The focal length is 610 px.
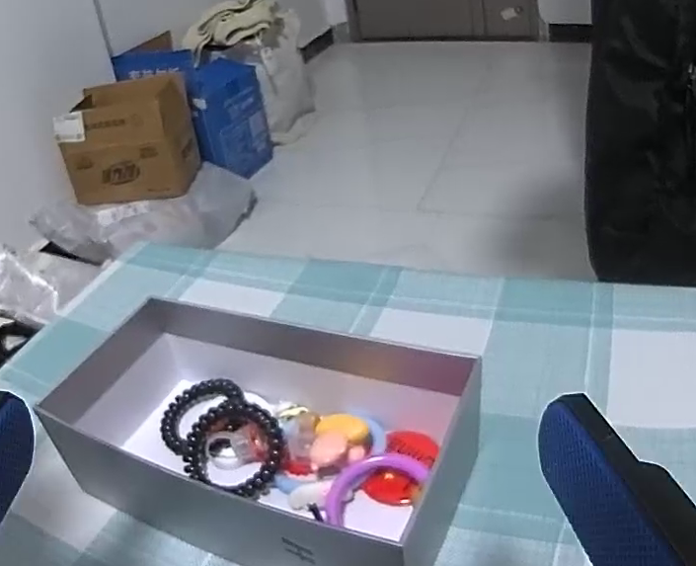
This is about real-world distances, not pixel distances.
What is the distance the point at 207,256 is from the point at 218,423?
0.197 m

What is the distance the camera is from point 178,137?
3.948ft

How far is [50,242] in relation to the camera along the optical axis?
1.216 m

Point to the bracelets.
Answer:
(210, 439)

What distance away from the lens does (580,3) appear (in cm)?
211.5

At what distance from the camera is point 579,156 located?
4.647 ft

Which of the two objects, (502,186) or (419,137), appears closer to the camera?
(502,186)

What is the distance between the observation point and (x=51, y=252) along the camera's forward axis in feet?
4.013

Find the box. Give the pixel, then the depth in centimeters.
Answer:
[353,562], 19.7 centimeters

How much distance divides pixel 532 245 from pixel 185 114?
2.548ft

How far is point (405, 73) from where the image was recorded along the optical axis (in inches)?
82.57

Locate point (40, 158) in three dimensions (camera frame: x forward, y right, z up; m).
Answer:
(1.194, -0.671, 0.264)

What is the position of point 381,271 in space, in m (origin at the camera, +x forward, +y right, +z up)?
(0.420, 0.023, 0.008)

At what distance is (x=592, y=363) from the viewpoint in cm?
31.6

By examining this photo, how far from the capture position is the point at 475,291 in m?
0.387

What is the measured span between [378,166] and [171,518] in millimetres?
1330

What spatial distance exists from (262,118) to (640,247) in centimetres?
121.0

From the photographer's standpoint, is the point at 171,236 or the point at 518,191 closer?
the point at 171,236

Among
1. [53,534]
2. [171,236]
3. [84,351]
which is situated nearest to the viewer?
[53,534]
